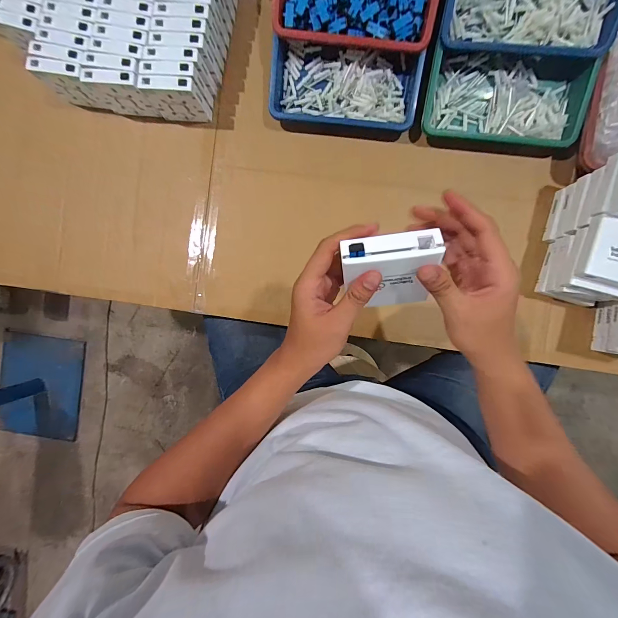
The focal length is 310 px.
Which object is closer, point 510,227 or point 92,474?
point 510,227

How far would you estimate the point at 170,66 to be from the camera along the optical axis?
1.526 feet

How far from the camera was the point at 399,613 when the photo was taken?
15.4 cm

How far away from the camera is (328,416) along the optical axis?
34.4cm

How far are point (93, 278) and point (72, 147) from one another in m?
0.25

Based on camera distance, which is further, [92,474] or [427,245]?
[92,474]

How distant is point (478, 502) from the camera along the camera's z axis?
0.23 metres

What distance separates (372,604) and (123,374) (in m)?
1.43

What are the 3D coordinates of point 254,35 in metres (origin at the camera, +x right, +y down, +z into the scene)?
(-0.096, -0.478, 0.536)

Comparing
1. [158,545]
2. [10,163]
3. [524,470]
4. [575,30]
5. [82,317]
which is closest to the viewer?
[158,545]

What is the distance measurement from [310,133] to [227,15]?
9.16 inches

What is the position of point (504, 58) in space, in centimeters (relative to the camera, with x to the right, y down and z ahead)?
(30.4, -38.9, 47.7)

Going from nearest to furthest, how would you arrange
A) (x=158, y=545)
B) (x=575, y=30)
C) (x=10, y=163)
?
1. (x=158, y=545)
2. (x=575, y=30)
3. (x=10, y=163)

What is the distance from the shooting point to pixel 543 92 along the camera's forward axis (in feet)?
1.58

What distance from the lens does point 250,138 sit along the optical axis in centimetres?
54.6

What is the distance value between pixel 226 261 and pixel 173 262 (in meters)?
0.10

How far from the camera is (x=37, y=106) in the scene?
552mm

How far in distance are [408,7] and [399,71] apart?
75mm

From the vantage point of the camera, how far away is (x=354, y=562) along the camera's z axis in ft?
0.56

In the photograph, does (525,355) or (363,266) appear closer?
(363,266)

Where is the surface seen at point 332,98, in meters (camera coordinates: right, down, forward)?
(0.040, -0.353, 0.513)

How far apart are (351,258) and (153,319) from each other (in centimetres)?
128.9

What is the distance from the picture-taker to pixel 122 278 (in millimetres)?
566
